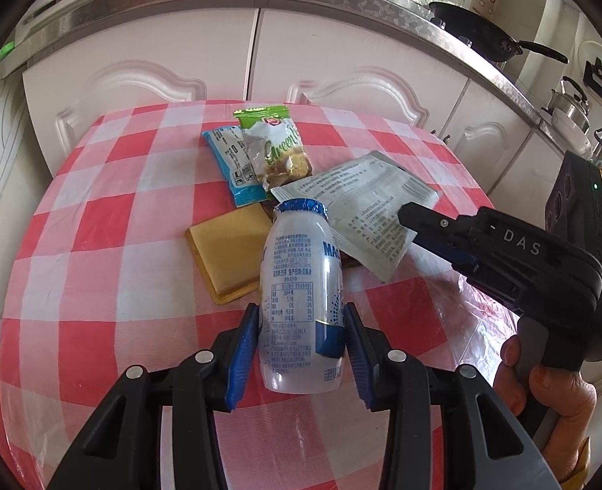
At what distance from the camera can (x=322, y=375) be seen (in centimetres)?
9.2

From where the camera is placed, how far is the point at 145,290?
0.427 feet

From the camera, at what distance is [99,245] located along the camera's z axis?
5.43 inches

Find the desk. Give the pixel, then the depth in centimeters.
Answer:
[104, 224], 14.8 centimeters

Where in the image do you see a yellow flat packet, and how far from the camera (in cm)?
(228, 256), 14.7 cm

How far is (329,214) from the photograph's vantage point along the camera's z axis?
0.161m

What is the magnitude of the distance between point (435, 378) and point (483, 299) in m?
0.167

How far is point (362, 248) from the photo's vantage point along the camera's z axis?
146mm

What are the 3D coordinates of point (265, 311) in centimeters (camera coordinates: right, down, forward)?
(-1.6, 2.9, 10.3)

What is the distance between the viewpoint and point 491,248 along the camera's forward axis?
0.325 ft

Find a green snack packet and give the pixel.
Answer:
(275, 144)

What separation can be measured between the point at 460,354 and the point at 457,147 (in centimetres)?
53.8

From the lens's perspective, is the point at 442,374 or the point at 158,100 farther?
the point at 158,100

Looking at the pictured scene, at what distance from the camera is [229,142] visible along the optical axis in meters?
0.201

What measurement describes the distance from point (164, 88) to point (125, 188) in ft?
0.641

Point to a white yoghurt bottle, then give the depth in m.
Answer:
(299,287), 0.101 m

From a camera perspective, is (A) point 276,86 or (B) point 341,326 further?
(A) point 276,86

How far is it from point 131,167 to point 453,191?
37.8 cm

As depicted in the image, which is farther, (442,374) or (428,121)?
(428,121)

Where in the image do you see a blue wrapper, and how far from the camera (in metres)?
[235,165], 0.190 metres

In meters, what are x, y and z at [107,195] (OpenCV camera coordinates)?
(-0.174, -0.045, 0.164)

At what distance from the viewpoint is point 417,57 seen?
0.284 meters
